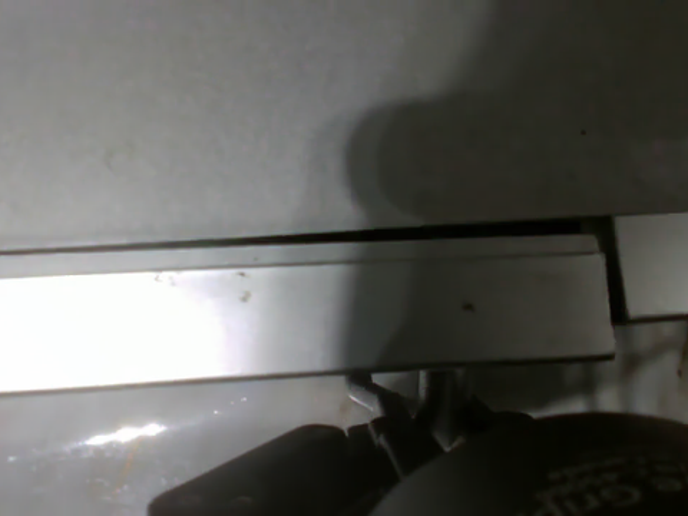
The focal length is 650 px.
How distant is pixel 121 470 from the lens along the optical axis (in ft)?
1.242

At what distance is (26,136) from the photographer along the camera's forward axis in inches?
5.10

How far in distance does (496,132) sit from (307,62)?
0.044 metres

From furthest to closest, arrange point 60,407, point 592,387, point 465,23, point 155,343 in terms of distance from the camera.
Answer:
1. point 592,387
2. point 60,407
3. point 465,23
4. point 155,343

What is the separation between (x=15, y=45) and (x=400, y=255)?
0.090 meters

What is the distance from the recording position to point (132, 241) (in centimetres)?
12.6

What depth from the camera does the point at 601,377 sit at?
43.2 cm

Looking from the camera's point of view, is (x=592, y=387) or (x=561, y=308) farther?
(x=592, y=387)

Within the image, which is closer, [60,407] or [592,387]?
[60,407]

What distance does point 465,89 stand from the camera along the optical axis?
145mm

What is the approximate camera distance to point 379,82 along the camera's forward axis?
14.2 cm

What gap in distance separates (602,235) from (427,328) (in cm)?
4.9

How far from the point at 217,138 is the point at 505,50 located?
67mm

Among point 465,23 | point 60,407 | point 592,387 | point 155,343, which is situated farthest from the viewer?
point 592,387

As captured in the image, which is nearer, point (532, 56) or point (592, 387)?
point (532, 56)

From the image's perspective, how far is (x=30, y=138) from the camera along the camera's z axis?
0.130m

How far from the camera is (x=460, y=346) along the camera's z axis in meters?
0.131

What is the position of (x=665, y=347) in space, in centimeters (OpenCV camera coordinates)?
(21.3, 5.9, 44.2)

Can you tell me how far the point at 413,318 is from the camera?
131 millimetres

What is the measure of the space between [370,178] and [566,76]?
0.052 meters

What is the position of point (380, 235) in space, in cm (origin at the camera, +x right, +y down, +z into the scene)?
(0.8, -0.5, 13.5)

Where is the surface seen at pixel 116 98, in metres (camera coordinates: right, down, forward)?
(-0.047, -0.033, 0.133)
